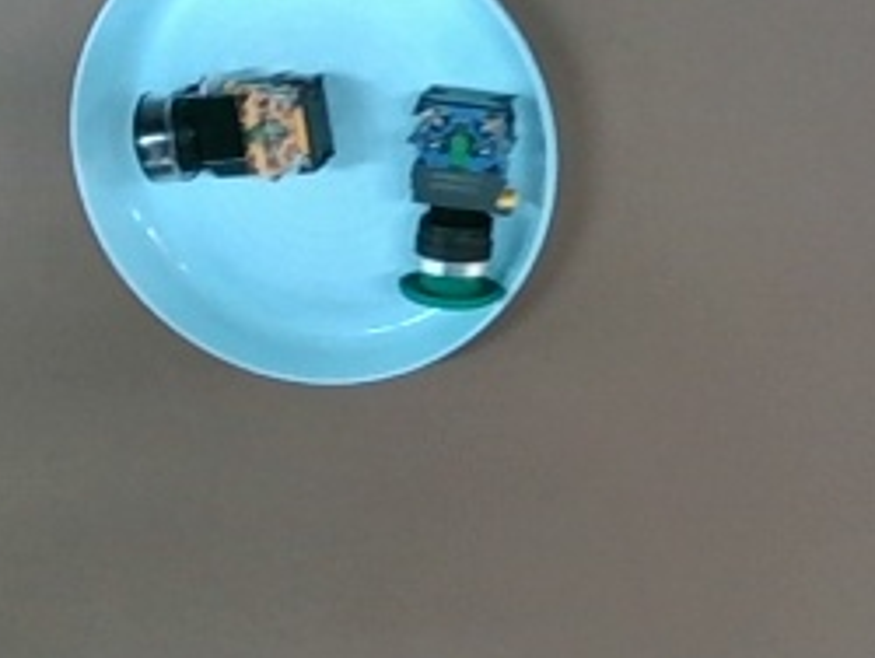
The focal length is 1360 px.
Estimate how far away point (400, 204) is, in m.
0.52
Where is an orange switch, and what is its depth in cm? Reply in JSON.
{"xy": [236, 131], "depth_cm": 49.4}
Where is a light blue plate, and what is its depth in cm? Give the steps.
Location: (243, 281)
Edges: (71, 145), (558, 145)
Apparent span = 558 - 71 = 487 px
True span ≈ 18.4 cm
Distance = focal length · true span / apparent span = 1360 · 18.4 / 487 = 51.4 cm
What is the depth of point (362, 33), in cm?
50.3
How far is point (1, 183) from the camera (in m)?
0.54
